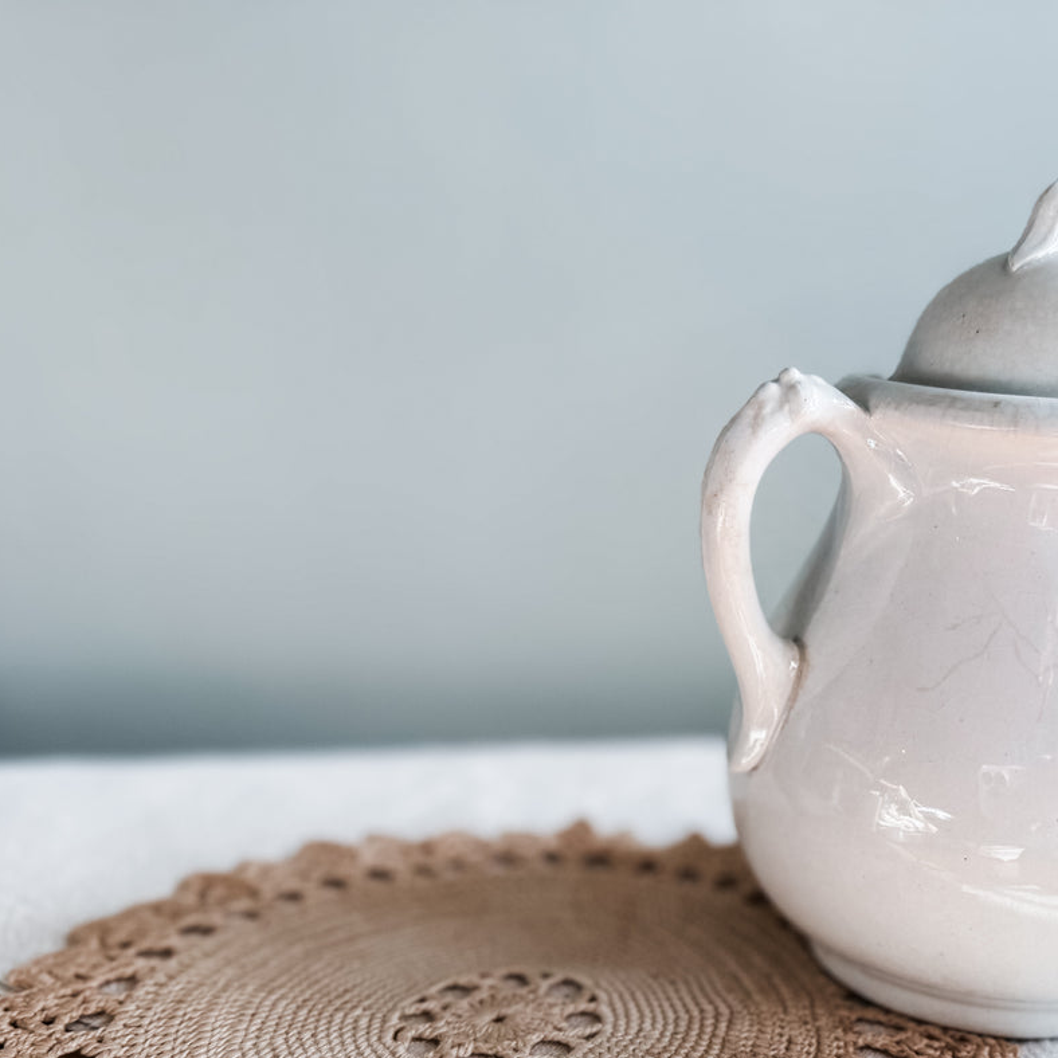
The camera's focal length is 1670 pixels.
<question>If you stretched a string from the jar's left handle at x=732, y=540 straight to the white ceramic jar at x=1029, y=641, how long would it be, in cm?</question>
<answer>6.6</answer>
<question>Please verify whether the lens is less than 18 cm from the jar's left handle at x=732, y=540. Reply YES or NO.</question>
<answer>NO.</answer>
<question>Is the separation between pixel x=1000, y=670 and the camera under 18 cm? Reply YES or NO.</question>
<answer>NO.</answer>
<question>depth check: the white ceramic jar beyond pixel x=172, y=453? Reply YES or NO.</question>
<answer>NO.</answer>
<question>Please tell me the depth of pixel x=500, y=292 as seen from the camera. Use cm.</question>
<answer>59.3</answer>
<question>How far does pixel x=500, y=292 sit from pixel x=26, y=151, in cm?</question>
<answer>15.7</answer>
